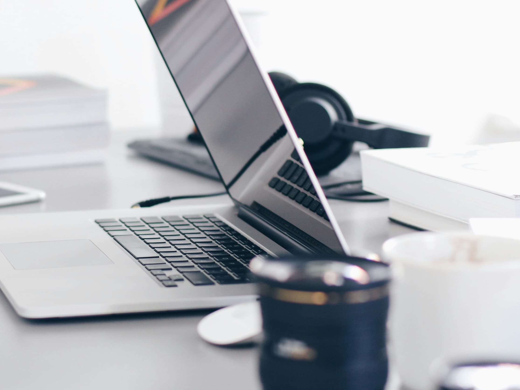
the laptop keyboard at (186, 249) observed depth	90.2 cm
farther from viewpoint the headphone ear cup at (318, 129) vs the spot at (482, 315)	the headphone ear cup at (318, 129)
range to the black headphone	113.9 cm
greater camera distance (the spot at (403, 326), the spot at (177, 61))	the spot at (177, 61)
distance between the black headphone at (333, 123) and the headphone ear cup at (318, 129)	1.3 cm
straight-line distance the laptop keyboard at (186, 249) to the spot at (482, 315)	25.7 cm
depth to the spot at (47, 152)	130.7 cm
